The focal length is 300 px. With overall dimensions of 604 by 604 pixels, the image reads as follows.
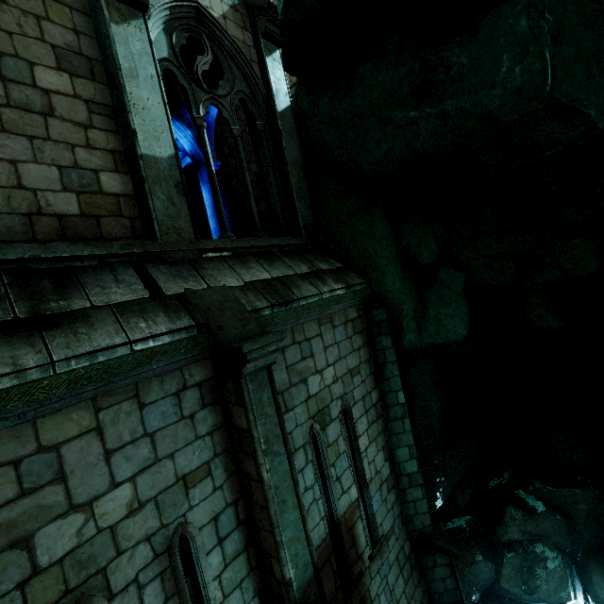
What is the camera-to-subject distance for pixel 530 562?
12.2 m

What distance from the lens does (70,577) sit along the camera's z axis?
9.02 ft

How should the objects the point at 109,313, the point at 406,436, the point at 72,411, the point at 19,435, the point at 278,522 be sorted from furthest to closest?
the point at 406,436 > the point at 278,522 > the point at 109,313 > the point at 72,411 > the point at 19,435

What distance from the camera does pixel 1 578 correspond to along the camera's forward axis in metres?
2.45

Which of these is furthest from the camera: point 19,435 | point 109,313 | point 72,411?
point 109,313

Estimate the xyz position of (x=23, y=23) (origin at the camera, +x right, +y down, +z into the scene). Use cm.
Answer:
(-355, -355, 385)

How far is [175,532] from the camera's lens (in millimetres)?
3428

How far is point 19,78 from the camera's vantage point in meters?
3.75

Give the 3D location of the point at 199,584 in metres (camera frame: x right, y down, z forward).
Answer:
(-1.22, 3.38, 3.61)

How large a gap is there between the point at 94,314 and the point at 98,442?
4.25 ft

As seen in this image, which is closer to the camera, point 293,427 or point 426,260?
point 293,427

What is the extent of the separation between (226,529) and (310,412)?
2045 mm

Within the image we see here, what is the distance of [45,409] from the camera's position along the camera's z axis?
108 inches

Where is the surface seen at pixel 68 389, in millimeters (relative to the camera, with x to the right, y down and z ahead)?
(-2128, 795, 2752)

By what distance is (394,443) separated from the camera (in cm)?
704

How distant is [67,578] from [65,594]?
4.8 inches

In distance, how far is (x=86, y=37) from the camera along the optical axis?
4.37 metres

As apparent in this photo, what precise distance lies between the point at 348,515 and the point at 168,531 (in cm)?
358

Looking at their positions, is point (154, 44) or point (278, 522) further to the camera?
point (154, 44)

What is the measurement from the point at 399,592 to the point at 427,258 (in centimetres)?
717

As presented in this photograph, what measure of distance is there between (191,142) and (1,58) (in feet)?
16.5

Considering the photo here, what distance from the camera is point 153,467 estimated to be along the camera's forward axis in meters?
3.36
